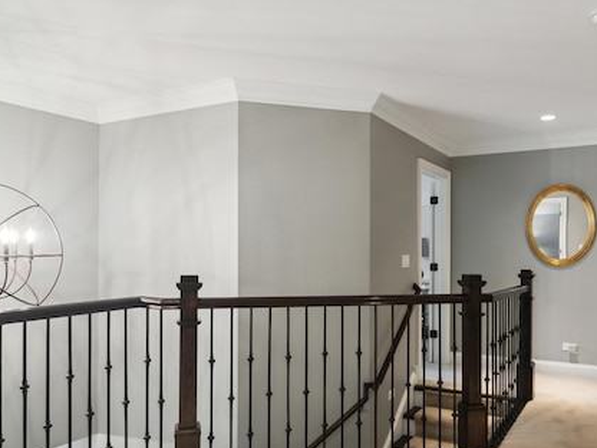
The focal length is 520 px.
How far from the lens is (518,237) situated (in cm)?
544

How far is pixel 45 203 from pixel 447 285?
4003mm

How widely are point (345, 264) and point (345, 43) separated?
1704 mm

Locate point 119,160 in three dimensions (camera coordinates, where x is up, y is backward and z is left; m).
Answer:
(0.54, -4.77, 1.53)

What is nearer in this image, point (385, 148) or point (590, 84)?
point (590, 84)

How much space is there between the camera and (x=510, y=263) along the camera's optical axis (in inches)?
215

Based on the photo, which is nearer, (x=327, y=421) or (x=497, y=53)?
(x=497, y=53)

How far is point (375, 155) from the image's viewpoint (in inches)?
169

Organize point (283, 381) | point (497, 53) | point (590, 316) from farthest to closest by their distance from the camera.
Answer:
point (590, 316), point (283, 381), point (497, 53)

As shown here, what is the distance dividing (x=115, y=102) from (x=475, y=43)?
3021mm

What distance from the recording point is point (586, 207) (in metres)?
5.04

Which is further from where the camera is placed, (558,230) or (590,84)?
(558,230)

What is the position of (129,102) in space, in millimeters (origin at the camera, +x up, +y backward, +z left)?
(1005, -4624, 1391)

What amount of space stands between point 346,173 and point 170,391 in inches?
89.1

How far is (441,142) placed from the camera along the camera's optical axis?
555 cm

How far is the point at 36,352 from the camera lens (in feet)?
14.5

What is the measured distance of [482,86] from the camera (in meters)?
3.88

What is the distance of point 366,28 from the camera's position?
9.88 ft

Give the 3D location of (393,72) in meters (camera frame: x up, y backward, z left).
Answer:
(1.05, -3.67, -0.68)

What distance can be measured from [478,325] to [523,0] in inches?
68.5

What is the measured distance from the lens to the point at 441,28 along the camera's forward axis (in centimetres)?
296

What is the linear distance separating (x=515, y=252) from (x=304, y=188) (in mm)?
2684

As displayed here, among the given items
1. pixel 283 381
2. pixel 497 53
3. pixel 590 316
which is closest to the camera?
pixel 497 53
